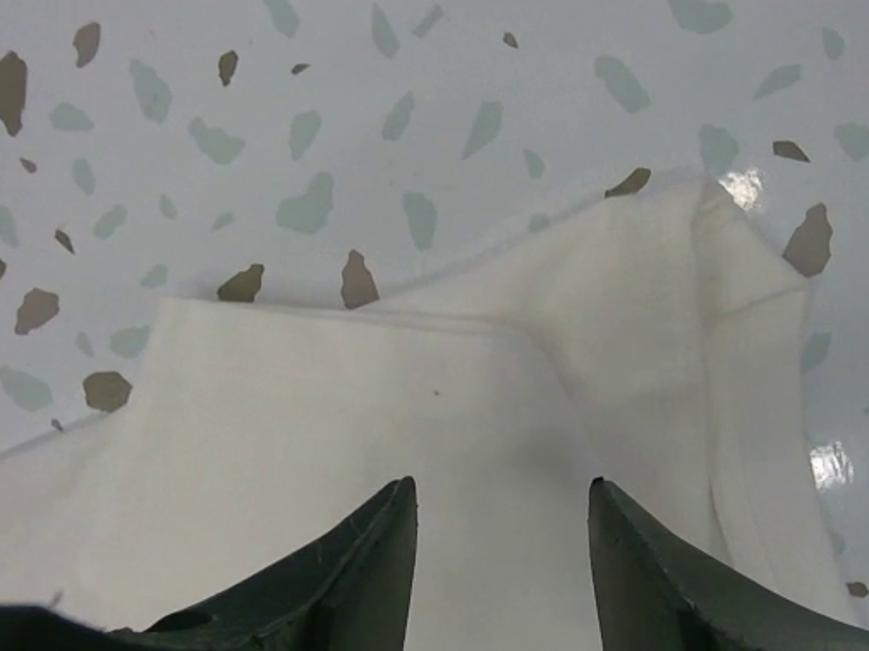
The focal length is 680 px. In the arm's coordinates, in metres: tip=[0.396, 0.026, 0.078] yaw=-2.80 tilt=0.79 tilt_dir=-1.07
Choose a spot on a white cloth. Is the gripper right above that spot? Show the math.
White cloth: pixel (620, 347)
Spot straight below the gripper: (535, 455)
Error right in the image ≈ 0.026 m
Error up in the image ≈ 0.033 m
Image right, in the arm's axes = (cos(yaw), sin(yaw)) = (cos(-2.80), sin(-2.80)) = (-0.942, -0.335)
Image up, in the arm's axes = (-sin(yaw), cos(yaw)) = (0.335, -0.942)
Move = error right × image right + error up × image up = 0.026 × (-0.942, -0.335) + 0.033 × (0.335, -0.942) = (-0.013, -0.040) m
Goal = tip + move = (0.396, 0.026) + (-0.013, -0.040) = (0.383, -0.014) m
Distance to move = √((-0.013)² + (-0.040)²) = 0.042 m
Lined up (within 0.02 m)? 0.042 ≥ 0.02, so no
